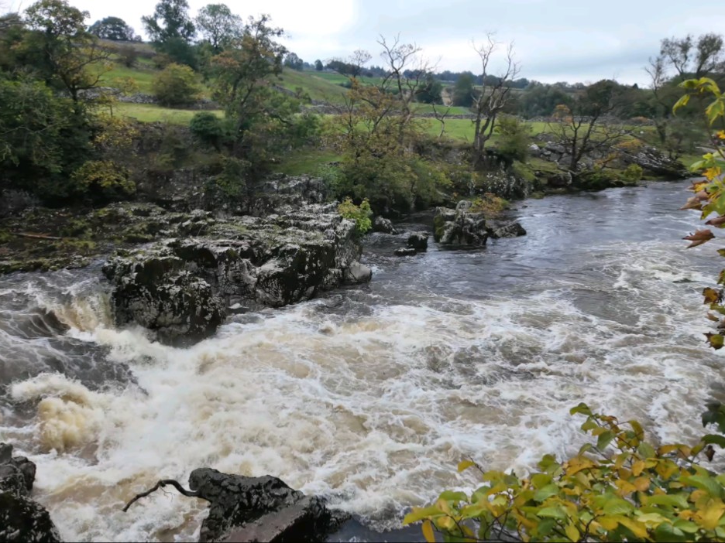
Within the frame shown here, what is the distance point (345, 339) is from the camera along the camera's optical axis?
41.5ft

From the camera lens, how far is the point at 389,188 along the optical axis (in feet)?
96.7

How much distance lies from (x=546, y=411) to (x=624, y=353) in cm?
385

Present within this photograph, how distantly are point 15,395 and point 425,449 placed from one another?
759 centimetres

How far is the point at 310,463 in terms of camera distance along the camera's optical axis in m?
8.12

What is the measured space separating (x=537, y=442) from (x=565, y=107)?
153ft

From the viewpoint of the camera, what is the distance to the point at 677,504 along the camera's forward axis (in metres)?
2.26

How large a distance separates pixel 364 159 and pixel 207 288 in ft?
57.3

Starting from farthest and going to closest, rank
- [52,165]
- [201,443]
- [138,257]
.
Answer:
[52,165], [138,257], [201,443]

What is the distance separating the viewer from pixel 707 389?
10822mm

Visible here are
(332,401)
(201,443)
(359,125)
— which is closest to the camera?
(201,443)

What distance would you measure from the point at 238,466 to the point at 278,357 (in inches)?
149

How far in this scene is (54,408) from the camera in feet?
28.0

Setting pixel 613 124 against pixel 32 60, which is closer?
pixel 32 60

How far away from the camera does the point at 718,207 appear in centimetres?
287

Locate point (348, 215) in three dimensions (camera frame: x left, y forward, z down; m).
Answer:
(0.66, 22.88, -2.61)

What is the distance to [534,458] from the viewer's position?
8.49 metres

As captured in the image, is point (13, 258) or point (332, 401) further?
point (13, 258)

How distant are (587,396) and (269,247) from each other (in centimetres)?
992

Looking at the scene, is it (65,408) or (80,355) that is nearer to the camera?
(65,408)

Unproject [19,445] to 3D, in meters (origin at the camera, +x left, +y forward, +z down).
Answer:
(5.58, 7.66, 2.85)

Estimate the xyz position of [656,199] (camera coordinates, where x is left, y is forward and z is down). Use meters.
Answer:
(-20.91, 36.71, -5.18)

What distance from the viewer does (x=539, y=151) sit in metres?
52.3
